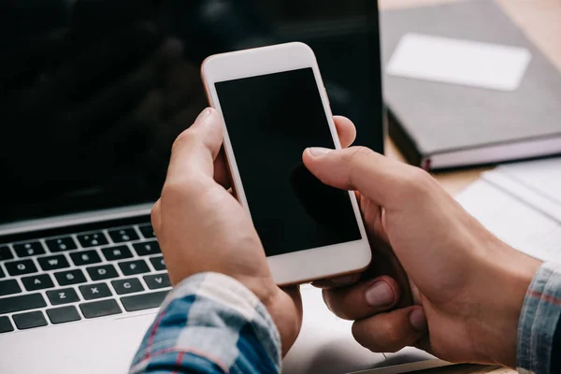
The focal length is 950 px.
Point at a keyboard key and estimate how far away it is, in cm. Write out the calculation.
Position in the image: (143, 301)
Opposite edges: (122, 305), (165, 296)
Size in pixels = √((165 − 122)² + (305 − 296)²) = 44 px
True size ≈ 2.3 cm
Distance from the camera = focal length × true size ÷ size in pixels = 950 × 2.3 ÷ 44 = 49.7 cm
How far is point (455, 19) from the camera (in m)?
0.731
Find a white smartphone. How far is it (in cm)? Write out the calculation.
Position in the image: (276, 166)
Opposite edges: (248, 50), (324, 277)
Size in pixels = √((324 − 248)² + (277 − 50)²) = 239 px
True size ≈ 12.4 cm
Distance from the camera = focal length × true size ÷ size in pixels = 950 × 12.4 ÷ 239 = 49.3 cm
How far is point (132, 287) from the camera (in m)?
0.524
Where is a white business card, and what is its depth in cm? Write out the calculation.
Position in the image: (459, 62)
Opposite edges: (392, 56), (526, 67)
Size in pixels = √((526 − 392)² + (67 − 56)²) = 134 px
True size ≈ 9.6 cm
Distance from the camera = focal length × true size ÷ size in pixels = 950 × 9.6 ÷ 134 = 68.1 cm
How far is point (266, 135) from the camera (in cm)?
49.3
